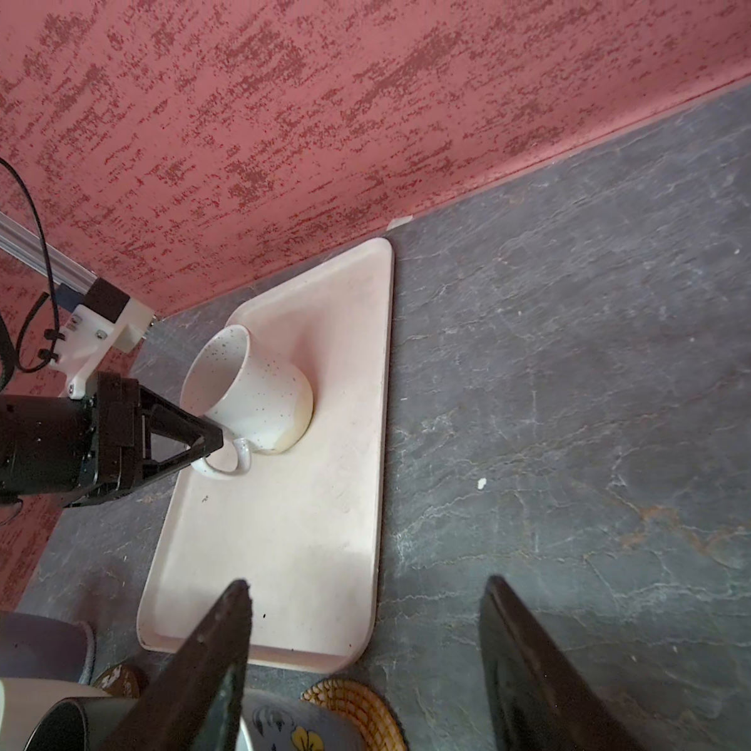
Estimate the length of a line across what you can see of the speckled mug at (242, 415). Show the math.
Actual size: about 12.0 cm
Endpoints: (187, 372), (286, 449)
Size in pixels = sqrt((286 - 187)^2 + (449 - 372)^2) = 125 px
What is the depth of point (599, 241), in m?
0.32
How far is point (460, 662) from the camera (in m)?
0.24
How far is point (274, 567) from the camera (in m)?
0.35
